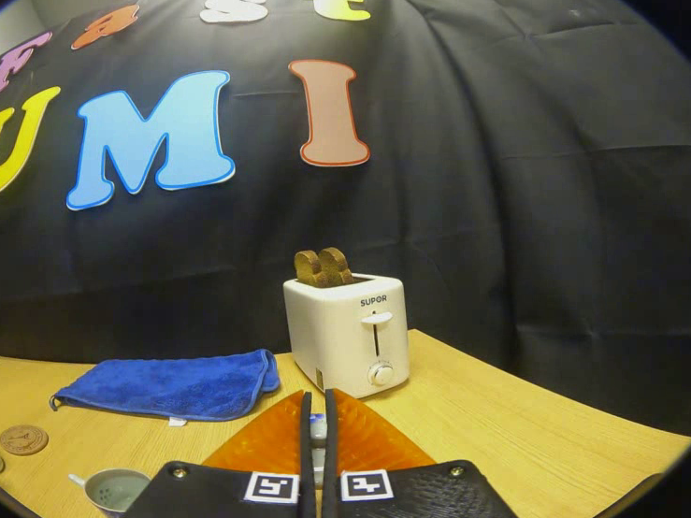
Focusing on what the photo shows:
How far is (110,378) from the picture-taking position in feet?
1.084

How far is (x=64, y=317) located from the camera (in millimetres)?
393

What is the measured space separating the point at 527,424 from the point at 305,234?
0.514m

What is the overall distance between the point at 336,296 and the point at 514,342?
386mm

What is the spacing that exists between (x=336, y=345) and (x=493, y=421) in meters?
0.200

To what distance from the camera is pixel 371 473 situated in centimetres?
6.3

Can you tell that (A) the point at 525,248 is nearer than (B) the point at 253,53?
Yes

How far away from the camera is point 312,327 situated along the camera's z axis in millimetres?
356

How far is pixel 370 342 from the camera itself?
331 millimetres

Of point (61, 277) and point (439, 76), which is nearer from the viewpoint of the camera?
point (61, 277)

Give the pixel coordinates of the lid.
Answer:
[318,430]

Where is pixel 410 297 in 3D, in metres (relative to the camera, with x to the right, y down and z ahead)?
(0.146, 0.096, 0.646)

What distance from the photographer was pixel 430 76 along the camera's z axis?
616 millimetres

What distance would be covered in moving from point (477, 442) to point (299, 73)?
812mm

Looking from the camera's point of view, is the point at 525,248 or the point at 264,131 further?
the point at 264,131

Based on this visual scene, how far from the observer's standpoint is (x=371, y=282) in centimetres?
36.8

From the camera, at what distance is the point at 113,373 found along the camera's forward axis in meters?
0.350

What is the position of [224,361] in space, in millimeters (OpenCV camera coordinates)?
(-192, 190, 431)
